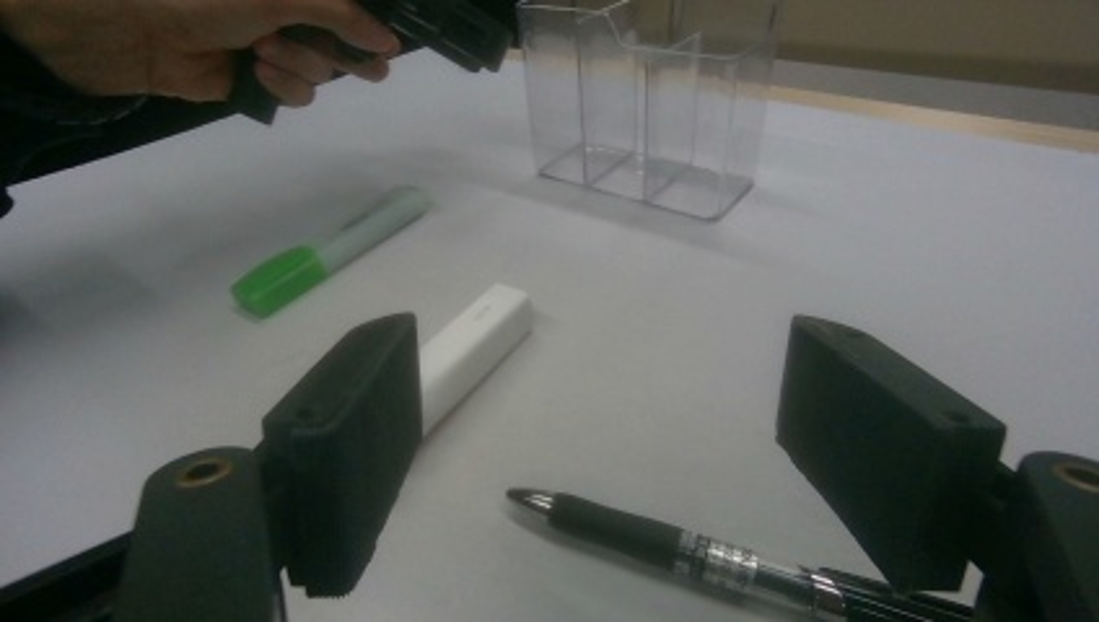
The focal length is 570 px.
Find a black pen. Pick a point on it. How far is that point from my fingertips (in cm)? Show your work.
Where the fingertips would meet: at (593, 344), depth ≈ 11.2 cm
Black pen: at (833, 594), depth ≈ 14.5 cm
Forward = object depth − fingertip depth = 14.5 − 11.2 = 3.3 cm
Right of the fingertips ≈ 6.5 cm
Down from the fingertips ≈ 6.7 cm
Total distance = √(forward² + right² + down²) = √(3.3² + 6.5² + 6.7²) = 9.9 cm
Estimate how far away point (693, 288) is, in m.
0.263
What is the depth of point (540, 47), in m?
0.310
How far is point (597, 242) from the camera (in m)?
0.300
